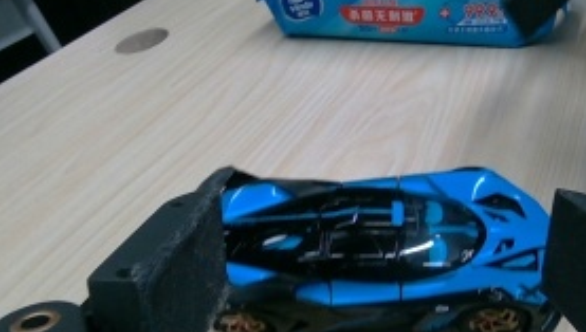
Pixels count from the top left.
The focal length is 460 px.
Query: If you stretched a string from the light wood-grain tabletop at (106, 144) straight to the spot at (5, 58), how long would it be? No need to be exact. Reply in plain English.
Result: Best guess: 191 cm.
Query: If you stretched a string from the spot at (259, 132) straight to the spot at (305, 185), how long would it be? No need to be exact. Reply in plain English.
Result: Best guess: 10 cm.
Query: If you stretched a string from the spot at (37, 47) straight to the spot at (34, 56), how long would it be? No need to be exact. Reply in plain English.
Result: Best guess: 3 cm.
Query: If you stretched a string from the spot at (462, 318) straight to the spot at (9, 91), how long would it be? No need to be exact. Reply in plain English.
Result: Best guess: 41 cm.
Query: What is the depth value of the light wood-grain tabletop at (106, 144)? No need to be exact. Reply in plain English.
Result: It's 32 cm away.
Query: Is the distance from the camera to the spot at (259, 132) greater than the distance to the spot at (462, 318)? (Y/N)
Result: Y.
Query: Is the spot at (305, 185) nearer than 30 cm to the camera or not? (Y/N)
Result: Y.
